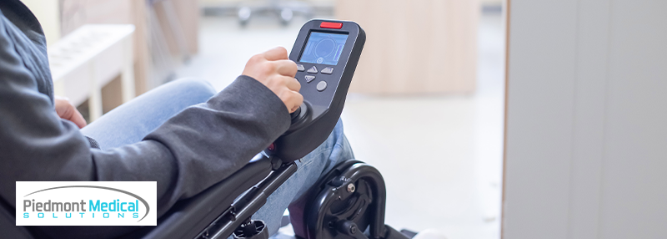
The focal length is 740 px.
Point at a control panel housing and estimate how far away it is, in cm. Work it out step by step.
Pixel: (321, 83)
Endpoints: (294, 160), (339, 21)
Apparent span = √((339 - 294)² + (160 - 21)²) = 146 px
True span ≈ 17.2 cm
Distance = focal length × true span / apparent span = 740 × 17.2 / 146 = 87.2 cm
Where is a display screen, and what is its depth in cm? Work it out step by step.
Pixel: (323, 48)
Endpoints: (298, 59), (347, 39)
Apparent span = √((347 - 298)² + (59 - 39)²) = 53 px
True span ≈ 6.4 cm
Distance = focal length × true span / apparent span = 740 × 6.4 / 53 = 89.4 cm
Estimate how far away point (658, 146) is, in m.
1.040
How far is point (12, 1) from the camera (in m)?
0.761
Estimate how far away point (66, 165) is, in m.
0.679
